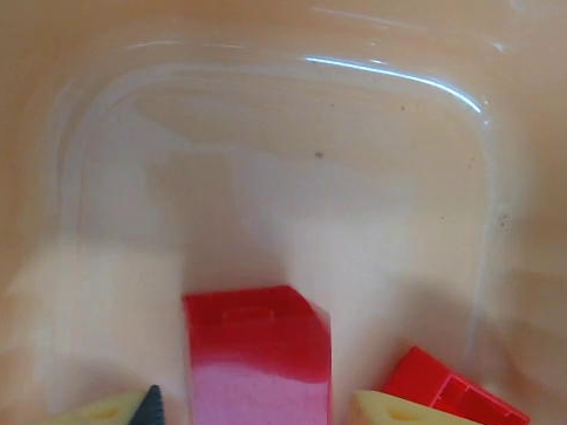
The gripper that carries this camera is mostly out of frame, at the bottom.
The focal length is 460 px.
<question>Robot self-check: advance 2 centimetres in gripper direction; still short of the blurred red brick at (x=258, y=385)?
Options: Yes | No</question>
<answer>No</answer>
